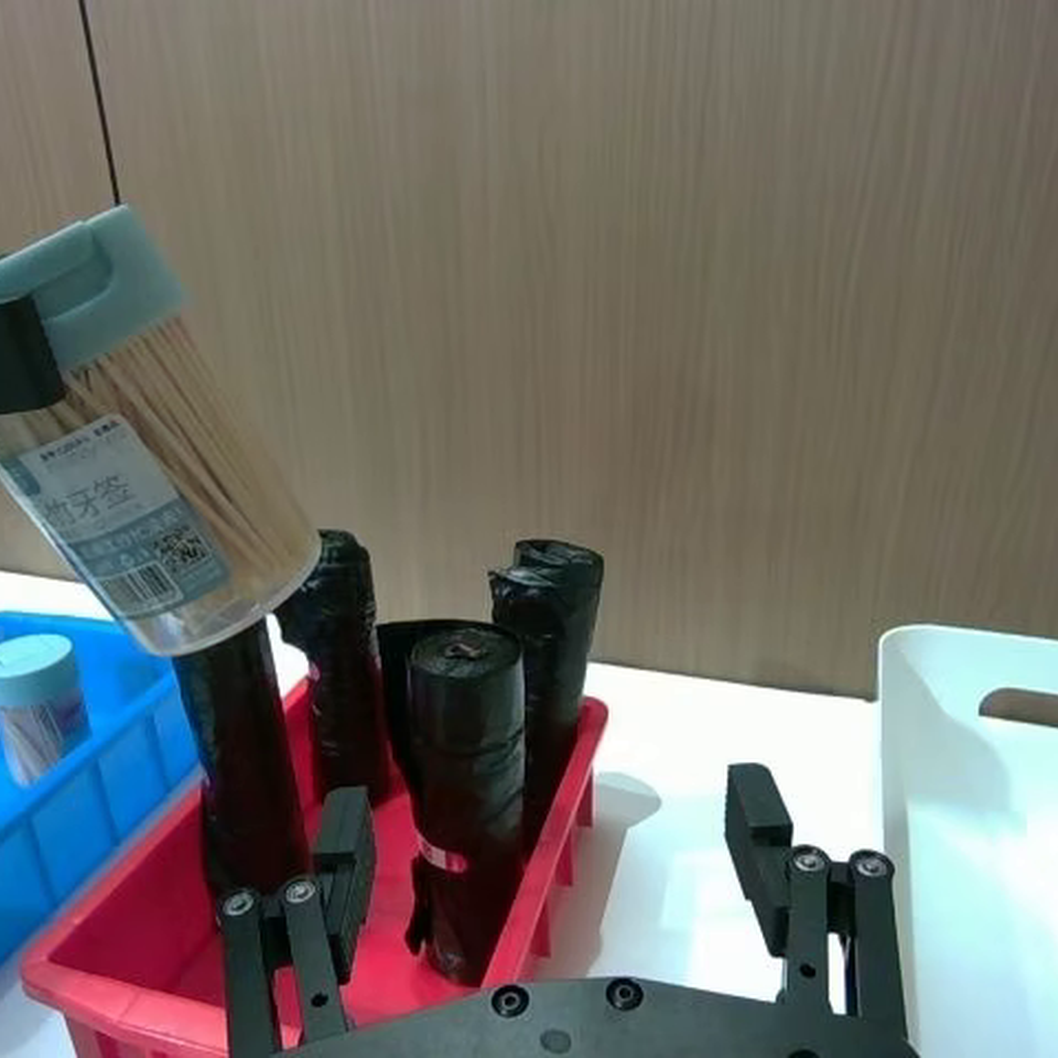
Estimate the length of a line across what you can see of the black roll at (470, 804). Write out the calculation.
Real size ≈ 4.4 cm
Opposite edges: (413, 804), (521, 804)
Size in pixels = 521 − 413 = 108 px
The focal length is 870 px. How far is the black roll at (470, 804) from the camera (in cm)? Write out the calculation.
Distance = focal length × real size / size in pixels = 870 × 4.4 / 108 = 35.4 cm
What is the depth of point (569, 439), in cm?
60.0
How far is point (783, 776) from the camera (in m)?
0.53
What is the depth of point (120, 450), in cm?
15.6
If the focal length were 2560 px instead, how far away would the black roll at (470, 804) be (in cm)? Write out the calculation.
Distance = focal length × real size / size in pixels = 2560 × 4.4 / 108 = 104.3 cm
